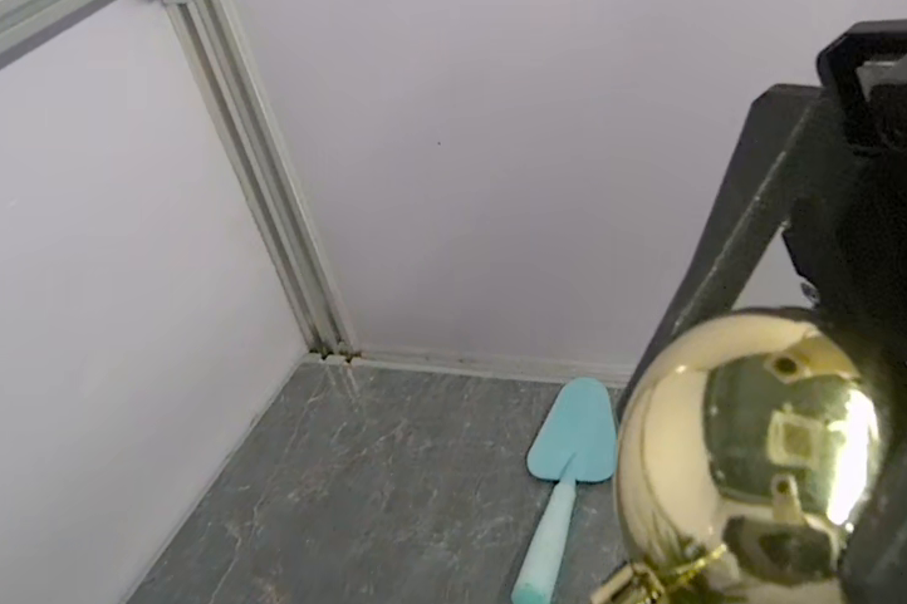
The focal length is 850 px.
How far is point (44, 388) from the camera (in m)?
0.612
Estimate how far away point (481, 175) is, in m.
0.727
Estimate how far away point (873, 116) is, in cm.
15.3
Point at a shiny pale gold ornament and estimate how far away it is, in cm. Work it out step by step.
Position in the image: (769, 409)
Endpoints: (618, 468), (858, 507)
Span in the image = sqrt((858 - 618)**2 + (507 - 468)**2) = 243 px
True span ~ 3.5 cm
Depth = focal length * true span / span in the image = 850 * 3.5 / 243 = 12.2 cm
